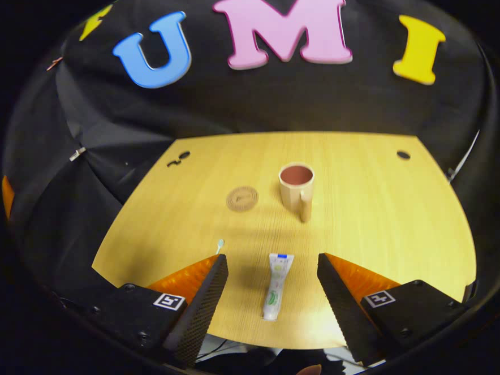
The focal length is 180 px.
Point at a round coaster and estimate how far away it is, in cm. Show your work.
Location: (241, 198)
Edges: (226, 199), (258, 199)
Apparent size = 258 - 226 = 32 px
Physical size ~ 9.2 cm
Distance from the camera = focal length * physical size / apparent size = 180 * 9.2 / 32 = 51.7 cm
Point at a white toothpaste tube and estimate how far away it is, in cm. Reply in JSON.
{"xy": [277, 286], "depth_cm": 28.3}
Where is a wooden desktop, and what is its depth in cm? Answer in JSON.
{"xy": [370, 233], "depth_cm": 34.3}
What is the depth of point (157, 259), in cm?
36.3
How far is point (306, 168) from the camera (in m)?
0.401
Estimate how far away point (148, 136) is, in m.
0.718
